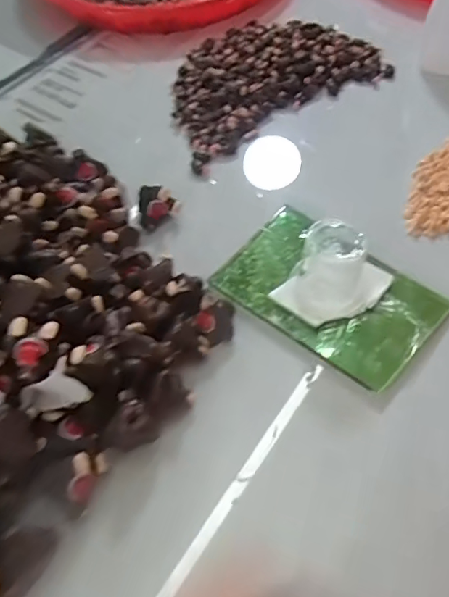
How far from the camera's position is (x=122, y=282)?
0.855 feet

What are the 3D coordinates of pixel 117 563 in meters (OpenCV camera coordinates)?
(-0.041, 0.102, 0.209)

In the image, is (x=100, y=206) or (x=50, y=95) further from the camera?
(x=50, y=95)

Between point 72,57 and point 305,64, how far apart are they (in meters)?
0.182

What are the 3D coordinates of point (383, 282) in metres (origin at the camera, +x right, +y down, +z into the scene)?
(0.080, -0.008, 0.260)

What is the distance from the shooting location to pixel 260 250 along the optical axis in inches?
10.98

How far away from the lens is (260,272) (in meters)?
0.270

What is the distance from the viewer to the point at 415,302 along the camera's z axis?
0.255 metres

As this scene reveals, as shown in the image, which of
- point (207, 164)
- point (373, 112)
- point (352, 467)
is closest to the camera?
point (352, 467)

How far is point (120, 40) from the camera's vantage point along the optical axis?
1.336 feet

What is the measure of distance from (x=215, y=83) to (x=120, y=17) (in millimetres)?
112

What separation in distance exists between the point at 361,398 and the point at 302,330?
4.1 centimetres

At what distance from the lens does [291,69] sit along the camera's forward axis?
35.0 cm

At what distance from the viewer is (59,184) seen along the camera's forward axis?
0.294m

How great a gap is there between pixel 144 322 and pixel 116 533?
0.281ft

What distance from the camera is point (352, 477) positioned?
22.0 cm

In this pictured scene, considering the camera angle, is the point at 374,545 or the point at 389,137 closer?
the point at 374,545

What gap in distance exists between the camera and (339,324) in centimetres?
24.9

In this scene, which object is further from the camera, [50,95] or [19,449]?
[50,95]

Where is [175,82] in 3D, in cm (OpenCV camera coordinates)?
(-3.5, -15.7, 36.5)

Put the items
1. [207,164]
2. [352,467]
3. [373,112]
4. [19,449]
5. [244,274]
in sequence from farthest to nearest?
[373,112] → [207,164] → [244,274] → [352,467] → [19,449]

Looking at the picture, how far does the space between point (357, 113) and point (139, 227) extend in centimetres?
17.9

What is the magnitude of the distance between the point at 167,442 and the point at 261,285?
3.51 inches
